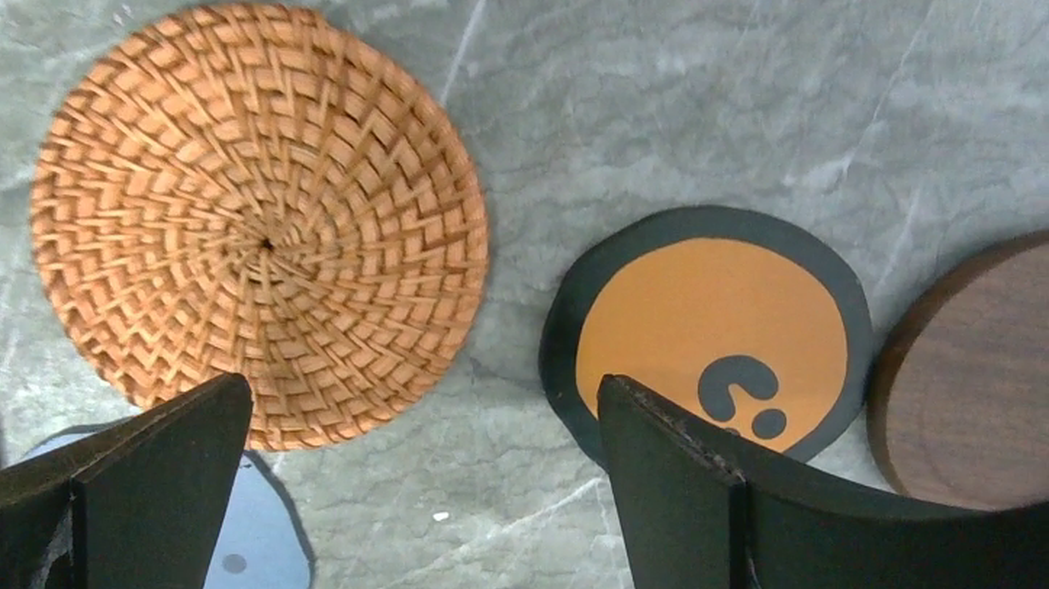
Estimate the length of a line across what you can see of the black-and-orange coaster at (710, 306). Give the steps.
Actual span ≈ 8.8 cm
Edge pixels: (542, 336), (872, 331)
Span in pixels = √((872 - 542)² + (336 - 331)²) = 330 px
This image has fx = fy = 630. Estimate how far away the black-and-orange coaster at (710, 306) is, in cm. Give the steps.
Distance from the camera = focal length × actual span / span in pixels = 630 × 8.8 / 330 = 16.8 cm
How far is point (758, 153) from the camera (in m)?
0.153
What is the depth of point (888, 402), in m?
0.168
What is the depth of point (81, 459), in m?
0.092
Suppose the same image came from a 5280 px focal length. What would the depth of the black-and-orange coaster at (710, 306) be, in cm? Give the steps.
Distance from the camera = focal length × actual span / span in pixels = 5280 × 8.8 / 330 = 140.8 cm
